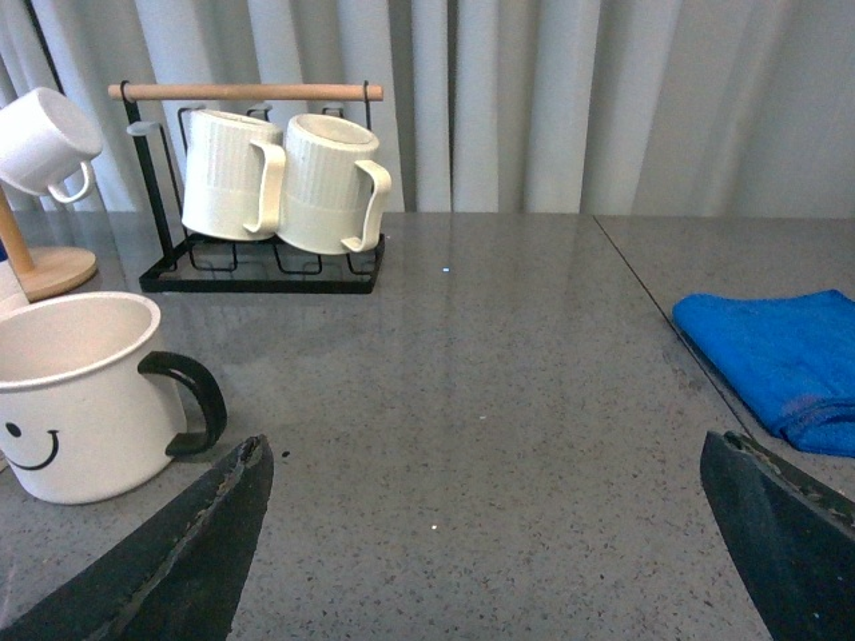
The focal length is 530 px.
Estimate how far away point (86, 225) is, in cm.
67.5
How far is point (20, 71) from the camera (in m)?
0.621
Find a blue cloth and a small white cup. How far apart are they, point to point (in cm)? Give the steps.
Blue cloth: pixel (784, 350), depth ~ 39.4 cm
Small white cup: pixel (235, 154), depth ~ 43.2 cm
Difference in the image plane ~ 45.2 cm
Depth difference = 43.2 - 39.4 = 3.8 cm
Distance = sqrt(difference in the image plane**2 + depth difference**2) = sqrt(45.2**2 + 3.8**2) = 45.4 cm
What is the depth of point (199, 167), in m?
0.441
